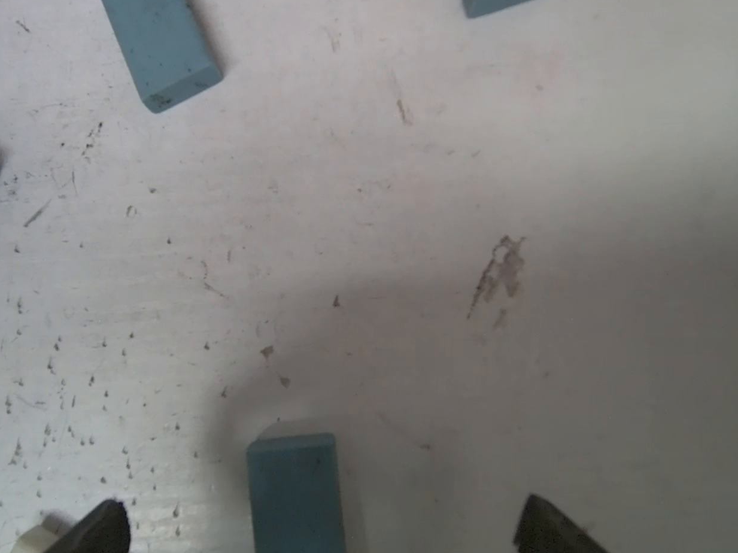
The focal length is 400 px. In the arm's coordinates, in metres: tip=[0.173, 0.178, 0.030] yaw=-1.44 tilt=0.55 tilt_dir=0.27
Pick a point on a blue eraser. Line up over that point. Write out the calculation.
Blue eraser: pixel (299, 532)
Going straight down, the gripper lands at: (328, 496)
Error right in the picture: about -0.008 m
Error up in the picture: about -0.010 m
Picture right, in the arm's axes = (cos(yaw), sin(yaw)) = (cos(-1.44), sin(-1.44)) = (0.130, -0.991)
Picture up, in the arm's axes = (-sin(yaw), cos(yaw)) = (0.991, 0.130)
Move = error right * picture right + error up * picture up = -0.008 * (0.130, -0.991) + (-0.010) * (0.991, 0.130) = (-0.011, 0.007) m
Target = tip + move = (0.173, 0.178) + (-0.011, 0.007) = (0.162, 0.185) m
Distance to move = sqrt((-0.011)^2 + 0.007^2) = 0.013 m
Lined up to begin with (within 0.02 m)? 0.013 < 0.02, so yes
